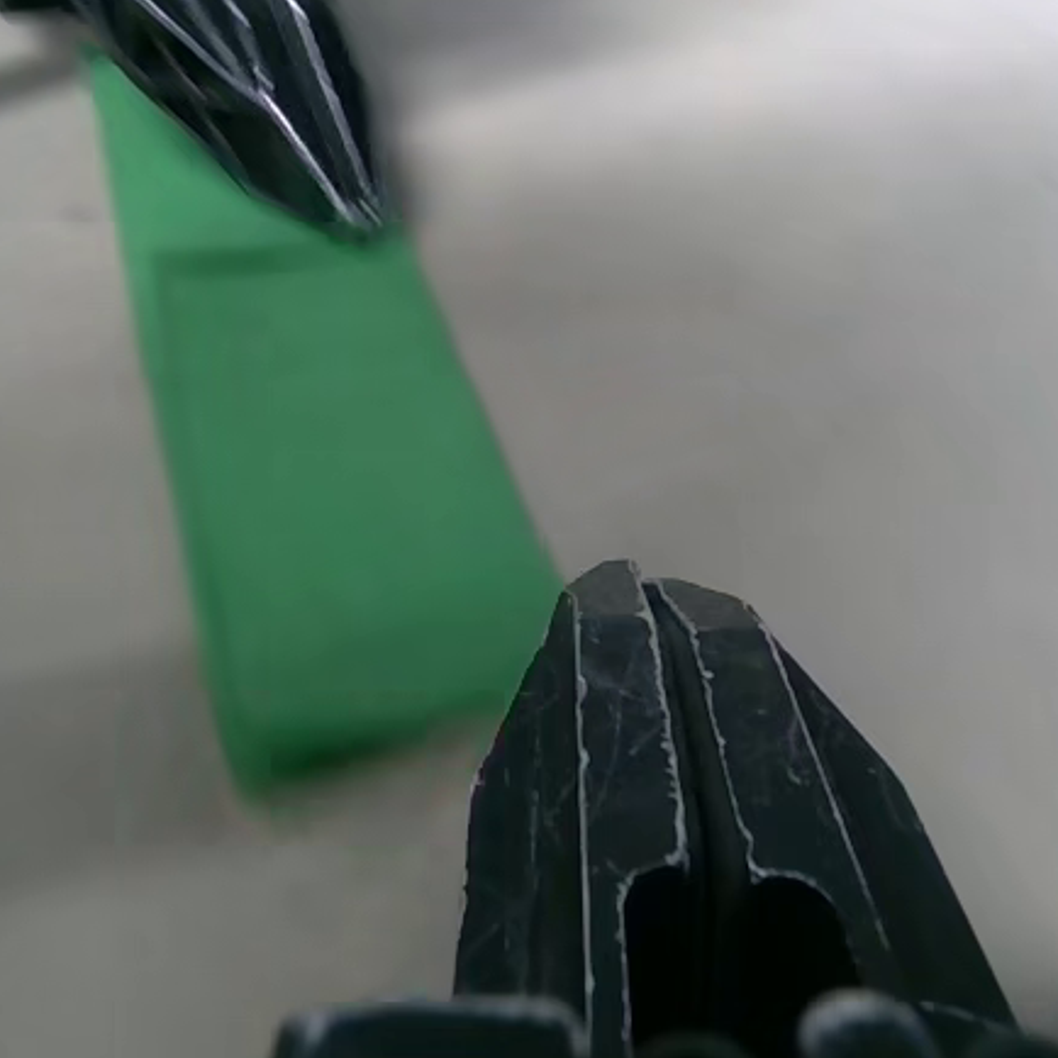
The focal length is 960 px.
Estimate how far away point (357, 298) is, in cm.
13.1
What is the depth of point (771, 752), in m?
0.07
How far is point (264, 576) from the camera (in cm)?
10.2
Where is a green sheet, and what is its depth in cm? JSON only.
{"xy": [369, 566], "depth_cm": 10.4}
